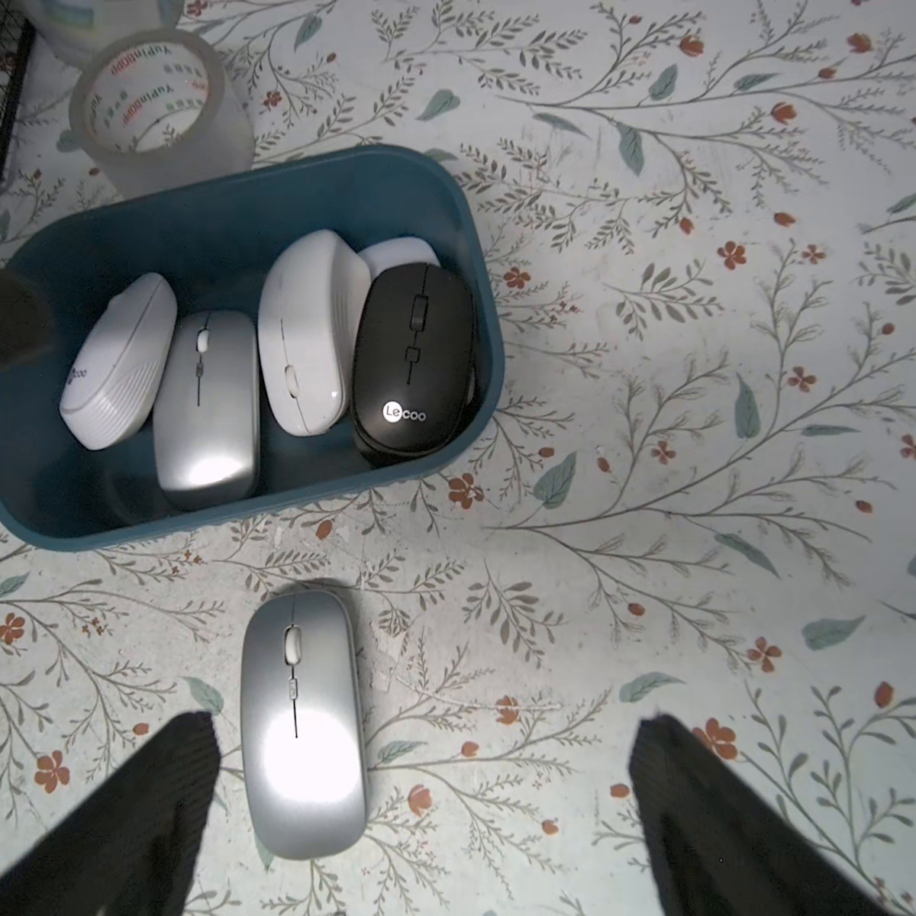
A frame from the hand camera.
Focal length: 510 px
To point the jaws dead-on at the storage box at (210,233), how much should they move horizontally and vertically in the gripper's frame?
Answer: 12.6 cm left, 6.0 cm up
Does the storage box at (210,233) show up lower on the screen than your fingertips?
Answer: no
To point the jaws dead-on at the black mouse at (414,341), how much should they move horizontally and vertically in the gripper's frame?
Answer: 1.0 cm left, 2.2 cm up
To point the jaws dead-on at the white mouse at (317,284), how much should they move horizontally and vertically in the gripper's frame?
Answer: 6.1 cm left, 4.0 cm up
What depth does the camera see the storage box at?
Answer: 28.8 cm
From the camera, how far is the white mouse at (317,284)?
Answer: 26.5 cm
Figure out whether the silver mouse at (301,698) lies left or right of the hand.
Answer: left
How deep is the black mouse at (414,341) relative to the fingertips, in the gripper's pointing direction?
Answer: 17.6 cm
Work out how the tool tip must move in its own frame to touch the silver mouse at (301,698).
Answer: 6.2 cm left, 11.5 cm down, 10.3 cm forward
